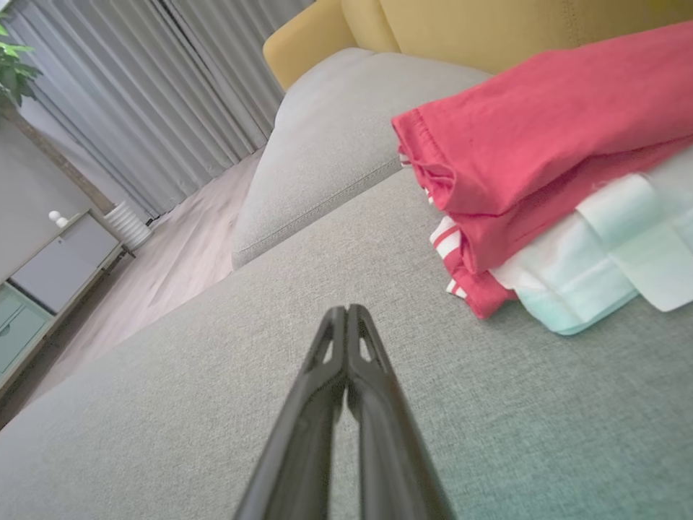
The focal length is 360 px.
- larger camera distance the spot at pixel (465, 284) or the spot at pixel (524, 50): The spot at pixel (524, 50).
- the spot at pixel (348, 68) camera distance: 139 cm.
- camera depth of the spot at pixel (330, 23): 240 cm.
- the spot at pixel (473, 32) depth from viewpoint: 67 cm.
- the spot at pixel (167, 87) depth (from camera): 333 cm.
- est. distance the spot at pixel (167, 87) to the spot at pixel (473, 32): 345 cm.
- the spot at pixel (195, 285) depth: 162 cm.
